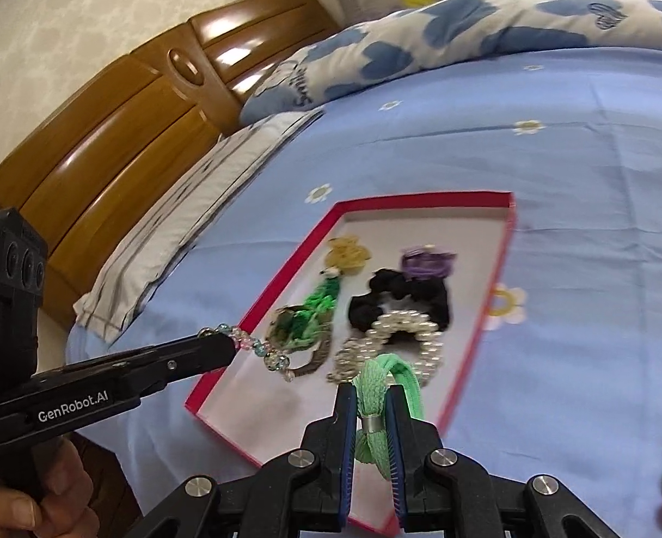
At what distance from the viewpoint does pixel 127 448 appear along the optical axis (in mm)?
309

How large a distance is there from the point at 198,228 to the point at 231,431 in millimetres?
493

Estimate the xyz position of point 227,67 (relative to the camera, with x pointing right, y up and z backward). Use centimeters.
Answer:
(-41.4, 78.3, -108.3)

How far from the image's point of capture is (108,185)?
33.16 inches

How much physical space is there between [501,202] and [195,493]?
311 millimetres

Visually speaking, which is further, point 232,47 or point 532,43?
point 232,47

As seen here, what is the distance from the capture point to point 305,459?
0.074 metres

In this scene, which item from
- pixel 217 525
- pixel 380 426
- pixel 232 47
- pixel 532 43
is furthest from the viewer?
pixel 232 47

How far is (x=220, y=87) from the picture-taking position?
1.073m

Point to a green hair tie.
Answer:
(375,411)

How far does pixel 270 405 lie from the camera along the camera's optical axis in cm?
25.7

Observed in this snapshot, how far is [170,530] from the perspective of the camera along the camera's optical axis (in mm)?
52

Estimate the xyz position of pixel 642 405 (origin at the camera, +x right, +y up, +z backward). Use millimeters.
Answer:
(178, -73, -117)

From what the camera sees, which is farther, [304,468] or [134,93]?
[134,93]

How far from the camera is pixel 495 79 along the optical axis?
538 millimetres

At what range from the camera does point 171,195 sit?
2.752 feet

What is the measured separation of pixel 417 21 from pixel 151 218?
0.863 metres

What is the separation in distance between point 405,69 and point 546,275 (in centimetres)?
77.1
